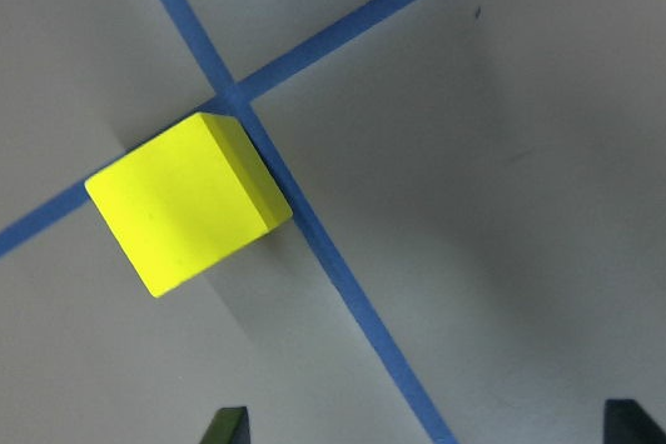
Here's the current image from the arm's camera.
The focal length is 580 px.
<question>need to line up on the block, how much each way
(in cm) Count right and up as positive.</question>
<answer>[-8, 6]</answer>
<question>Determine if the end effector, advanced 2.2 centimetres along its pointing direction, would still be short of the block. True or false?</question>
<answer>True</answer>
